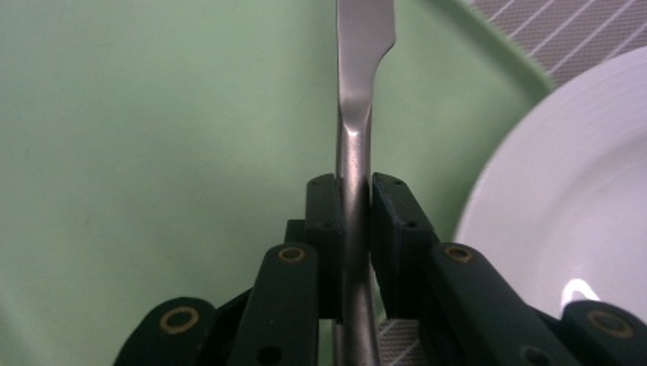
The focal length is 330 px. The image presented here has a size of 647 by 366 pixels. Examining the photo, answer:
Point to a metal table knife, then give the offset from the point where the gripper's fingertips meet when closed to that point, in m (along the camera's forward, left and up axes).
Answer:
(365, 46), offset (-0.002, -0.005, 0.054)

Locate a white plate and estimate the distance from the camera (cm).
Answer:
[579, 199], 13.4 cm

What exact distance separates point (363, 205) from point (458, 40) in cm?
10.7

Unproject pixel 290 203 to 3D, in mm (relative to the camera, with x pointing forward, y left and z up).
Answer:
(154, 15, -9)

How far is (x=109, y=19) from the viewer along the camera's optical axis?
171 millimetres

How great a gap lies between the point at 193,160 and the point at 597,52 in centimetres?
19.9

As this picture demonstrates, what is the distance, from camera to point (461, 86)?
155mm

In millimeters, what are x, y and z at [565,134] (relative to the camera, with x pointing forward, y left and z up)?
(122, -90, 18)

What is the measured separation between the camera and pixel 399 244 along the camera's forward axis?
0.076 metres

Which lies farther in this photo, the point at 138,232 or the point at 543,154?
the point at 138,232

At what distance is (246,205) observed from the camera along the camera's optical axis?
155 mm

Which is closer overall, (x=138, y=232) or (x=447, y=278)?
(x=447, y=278)

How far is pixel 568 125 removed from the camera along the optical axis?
0.399 ft

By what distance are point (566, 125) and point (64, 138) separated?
225 mm

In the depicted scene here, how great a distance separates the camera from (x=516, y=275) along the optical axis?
0.121 m

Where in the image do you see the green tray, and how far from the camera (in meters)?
[151, 115], 0.164 meters

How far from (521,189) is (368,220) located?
2.48 inches

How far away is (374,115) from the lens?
15.6cm

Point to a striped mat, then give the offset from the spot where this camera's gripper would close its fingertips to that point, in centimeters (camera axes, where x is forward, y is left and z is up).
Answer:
(572, 29), offset (4.5, -11.1, 8.2)

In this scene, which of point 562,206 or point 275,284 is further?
point 562,206

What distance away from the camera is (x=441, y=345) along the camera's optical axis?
0.218 feet
